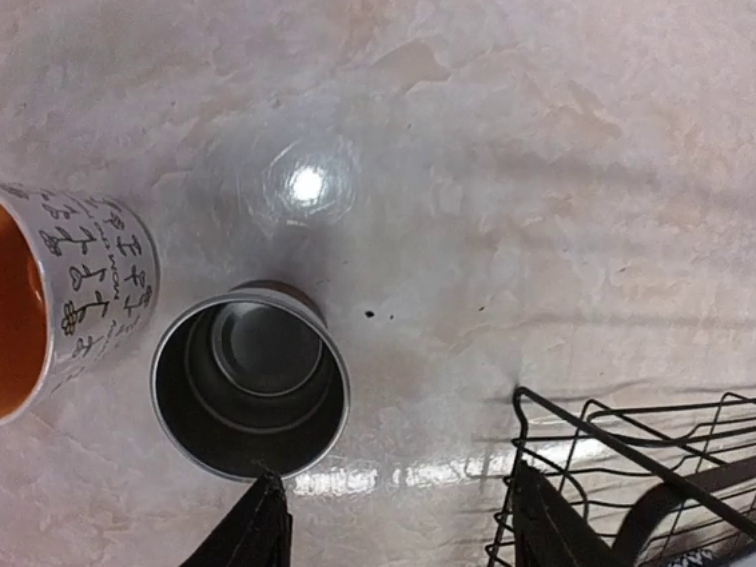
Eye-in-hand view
Query: What forward distance along the gripper's pointing direction separates the fingertips from the patterned cup at column 62, row 264?
Result: 5.4 centimetres
Query: Could you tell me the side and height adjustment to line the gripper up with the patterned cup at column 62, row 264?
Result: Left by 11.1 centimetres and up by 2.8 centimetres
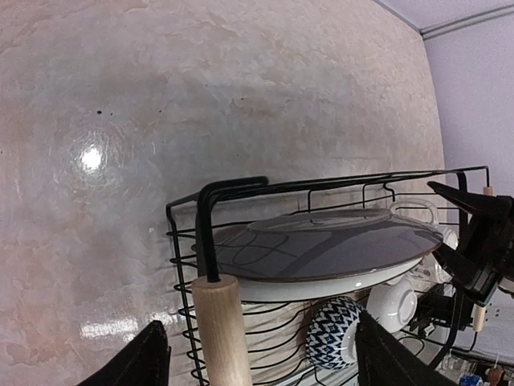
Query: What forward distance along the gripper's pointing direction separates the fingertips from the blue-patterned bowl at column 331, row 335?
Result: 15.5 centimetres
Query: Could you tell me the side and height adjustment to line the gripper up with the blue-patterned bowl at column 331, row 335?
Result: Right by 9.6 centimetres and down by 22.8 centimetres
